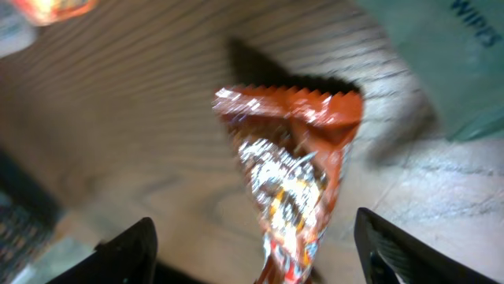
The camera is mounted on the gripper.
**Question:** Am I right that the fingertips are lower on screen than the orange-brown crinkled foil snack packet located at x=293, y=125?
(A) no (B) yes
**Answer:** B

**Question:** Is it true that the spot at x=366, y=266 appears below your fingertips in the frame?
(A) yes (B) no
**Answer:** A

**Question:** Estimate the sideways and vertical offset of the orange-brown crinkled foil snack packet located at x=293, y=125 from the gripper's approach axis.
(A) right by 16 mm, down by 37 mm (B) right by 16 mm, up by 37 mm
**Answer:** B

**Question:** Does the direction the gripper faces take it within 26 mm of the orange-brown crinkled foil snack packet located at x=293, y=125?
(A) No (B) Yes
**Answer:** A

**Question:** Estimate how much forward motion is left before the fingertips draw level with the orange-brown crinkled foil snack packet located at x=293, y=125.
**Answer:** 16 mm

